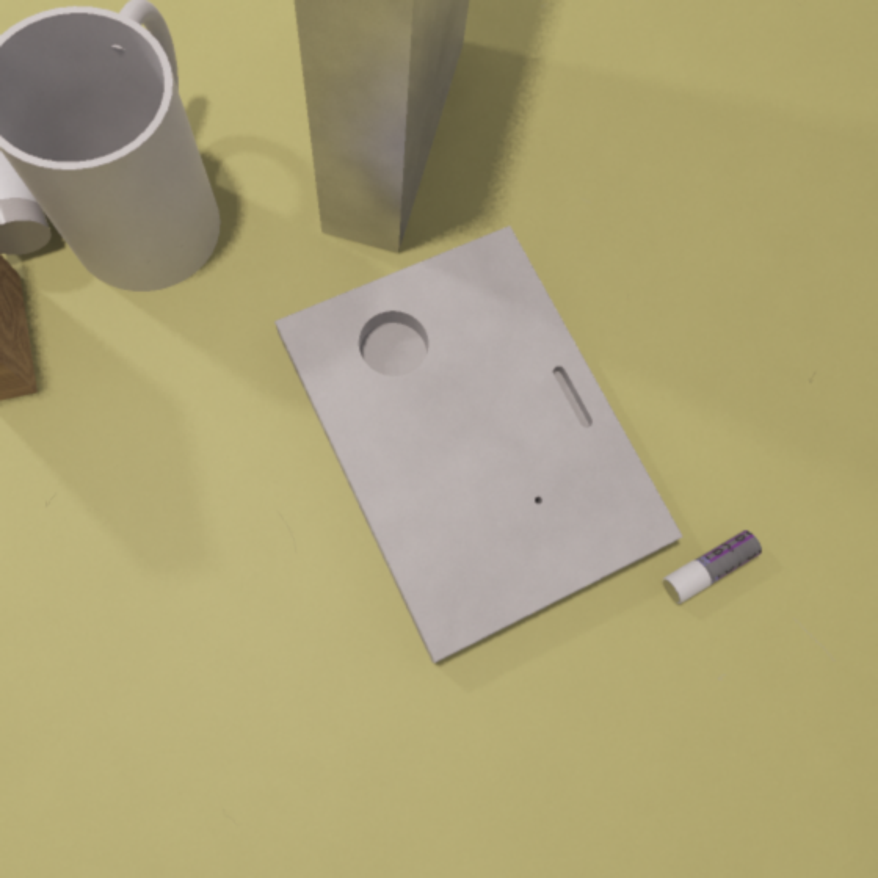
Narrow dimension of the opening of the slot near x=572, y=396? 7 millimeters
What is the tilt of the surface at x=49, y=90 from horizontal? 90°
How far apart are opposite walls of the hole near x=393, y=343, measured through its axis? 35 millimeters
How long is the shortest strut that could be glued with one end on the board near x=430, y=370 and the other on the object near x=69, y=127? 56 millimeters
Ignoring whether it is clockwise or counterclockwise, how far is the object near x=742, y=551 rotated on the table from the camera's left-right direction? 29°
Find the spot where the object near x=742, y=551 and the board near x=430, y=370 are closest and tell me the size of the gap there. 13 millimeters
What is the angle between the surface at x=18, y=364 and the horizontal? 90°
